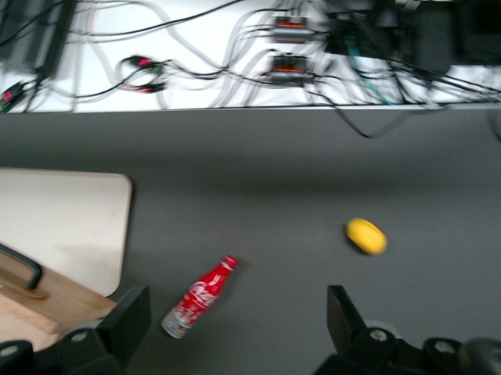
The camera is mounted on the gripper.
- If the black handle is tapped gently on its right side as the camera sees it, so it shifts a bit, are the bottle at <202, 293> and the black handle further apart or closer together afterwards?
= further apart
- Does the left half of the photo contain more or less of the black handle than the right half?
= more
- If a depth image from this camera shows near things brighter, would the black handle appear brighter than the bottle at <202, 293>?
= yes
- Using a depth slice that isolates whichever of the black handle and the bottle at <202, 293> is nearer, would the slice contain the bottle at <202, 293>?
= no
